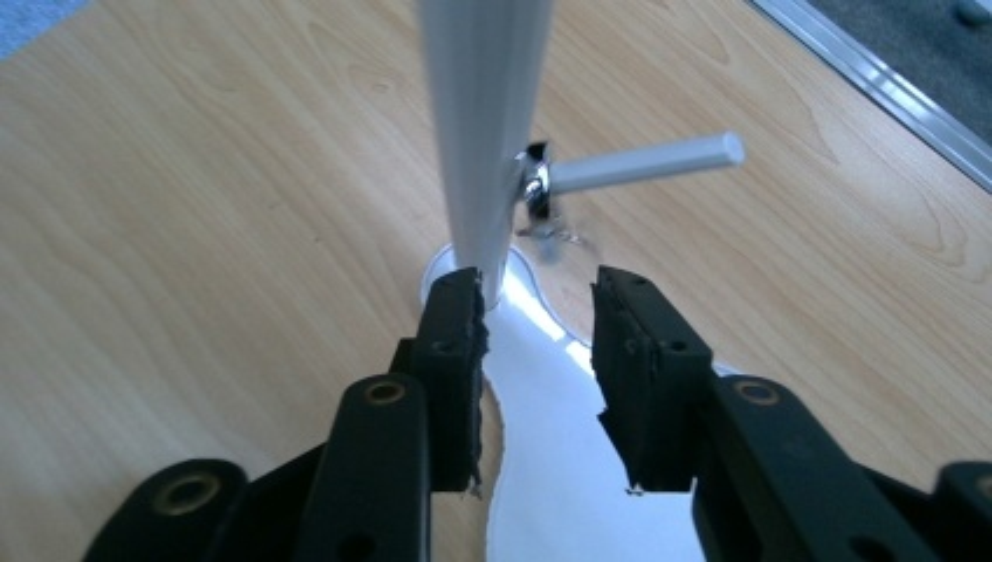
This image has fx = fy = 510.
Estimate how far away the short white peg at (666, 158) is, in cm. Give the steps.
Actual size ≈ 4.3 cm
Opposite edges: (552, 178), (743, 146)
Size in pixels = √((743 − 552)² + (178 − 146)²) = 194 px
Distance = focal length × actual size / size in pixels = 510 × 4.3 / 194 = 11.3 cm
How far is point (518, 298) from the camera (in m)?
0.253
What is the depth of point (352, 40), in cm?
30.0
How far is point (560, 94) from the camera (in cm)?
29.3
